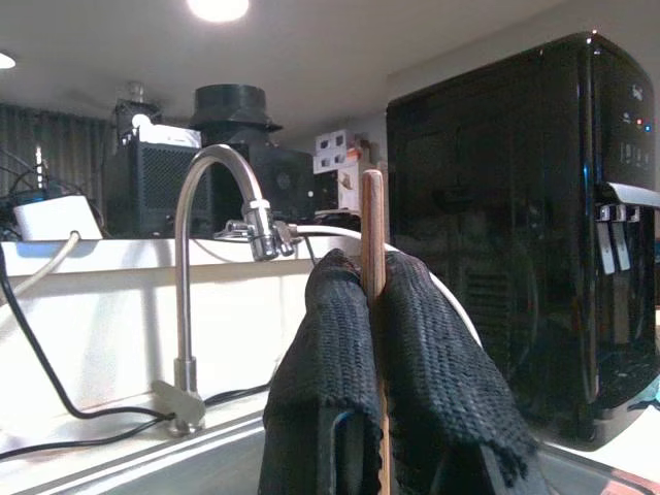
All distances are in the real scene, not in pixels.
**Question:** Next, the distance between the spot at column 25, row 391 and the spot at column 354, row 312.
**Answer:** 527 mm.

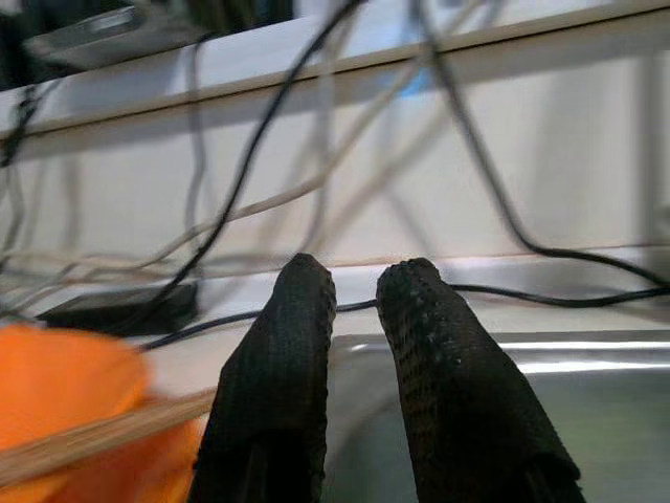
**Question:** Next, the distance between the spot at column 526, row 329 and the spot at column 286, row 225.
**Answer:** 212 mm.

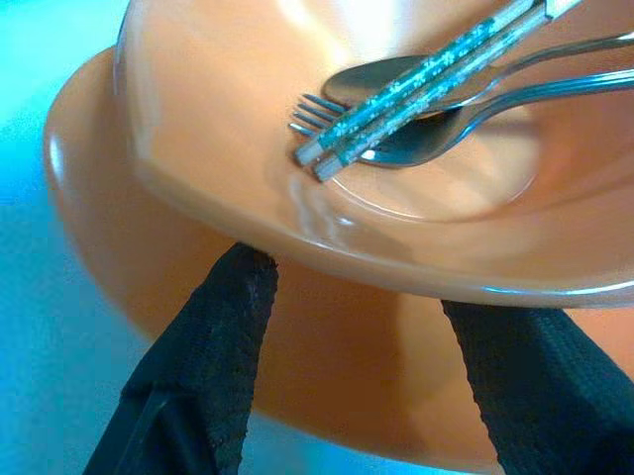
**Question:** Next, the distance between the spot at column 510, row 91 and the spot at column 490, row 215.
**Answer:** 38 mm.

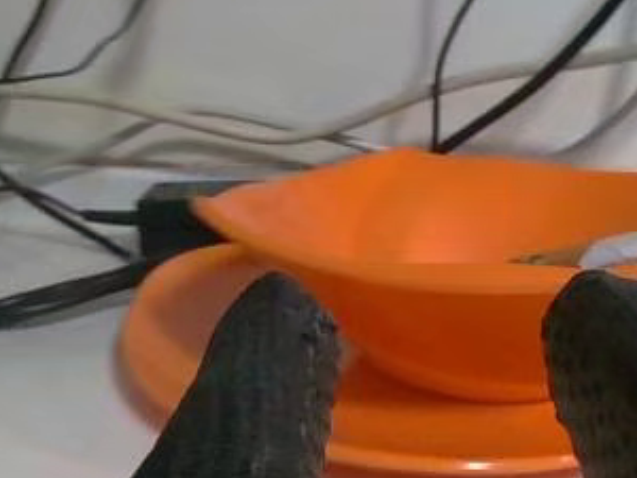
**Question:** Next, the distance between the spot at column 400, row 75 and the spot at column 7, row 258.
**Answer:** 229 mm.

